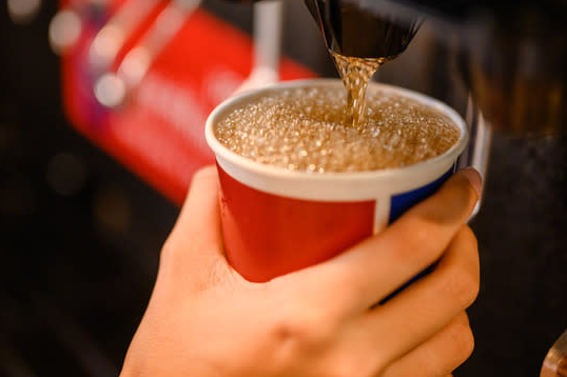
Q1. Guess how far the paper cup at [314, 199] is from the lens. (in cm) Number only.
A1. 38.0

